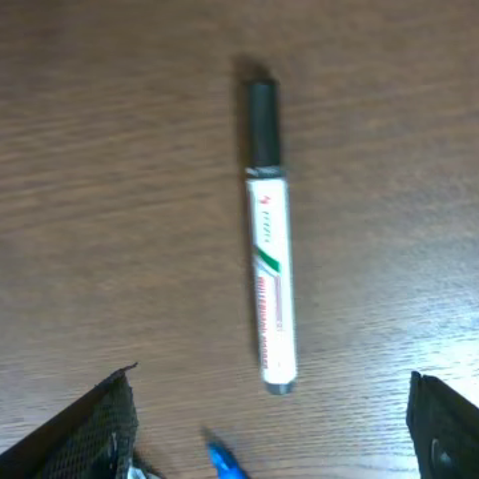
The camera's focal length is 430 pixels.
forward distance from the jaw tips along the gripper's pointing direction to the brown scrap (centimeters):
not found
